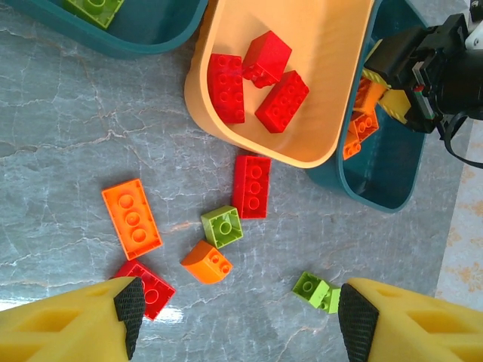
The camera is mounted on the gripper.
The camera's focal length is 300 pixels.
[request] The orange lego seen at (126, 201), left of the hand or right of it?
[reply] left
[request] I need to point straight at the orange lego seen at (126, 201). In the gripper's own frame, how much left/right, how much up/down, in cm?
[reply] 9.7 to the left, then 5.2 down
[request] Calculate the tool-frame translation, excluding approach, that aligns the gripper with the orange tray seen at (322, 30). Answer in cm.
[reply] 9.5 to the right, then 8.1 up
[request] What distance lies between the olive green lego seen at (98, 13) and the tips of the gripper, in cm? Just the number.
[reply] 22.8
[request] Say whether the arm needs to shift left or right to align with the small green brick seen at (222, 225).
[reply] left
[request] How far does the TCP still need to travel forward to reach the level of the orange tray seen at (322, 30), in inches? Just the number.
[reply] 12.9
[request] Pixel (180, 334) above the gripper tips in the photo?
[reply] no
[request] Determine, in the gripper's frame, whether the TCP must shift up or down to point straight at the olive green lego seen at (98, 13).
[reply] up
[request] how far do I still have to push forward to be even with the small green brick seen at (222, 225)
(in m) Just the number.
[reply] 0.179
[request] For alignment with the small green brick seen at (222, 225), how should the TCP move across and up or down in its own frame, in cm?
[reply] 1.9 to the left, then 9.7 down
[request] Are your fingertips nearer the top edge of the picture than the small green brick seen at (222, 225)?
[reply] no
